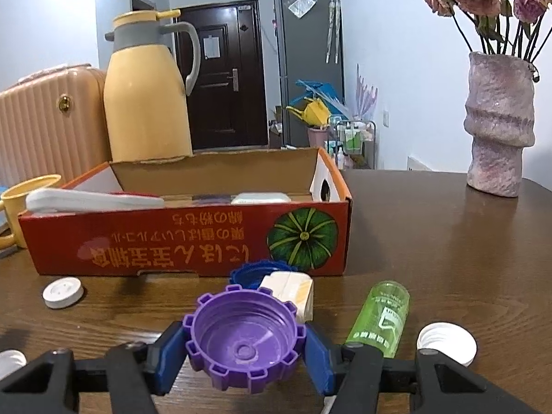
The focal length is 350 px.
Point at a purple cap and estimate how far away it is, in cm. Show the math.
Position in the image: (247, 339)
Edges: (187, 333), (303, 345)
Apparent size = √((303 − 187)² + (345 − 333)²) = 117 px
Actual size ≈ 4.3 cm
Depth = focal length × actual size / apparent size = 350 × 4.3 / 117 = 12.9 cm
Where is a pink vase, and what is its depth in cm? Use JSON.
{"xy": [499, 106], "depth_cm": 39.3}
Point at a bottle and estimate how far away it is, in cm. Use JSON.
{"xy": [378, 326], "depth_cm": 18.8}
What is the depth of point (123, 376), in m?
0.078
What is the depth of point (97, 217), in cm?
28.6
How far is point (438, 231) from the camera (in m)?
0.360
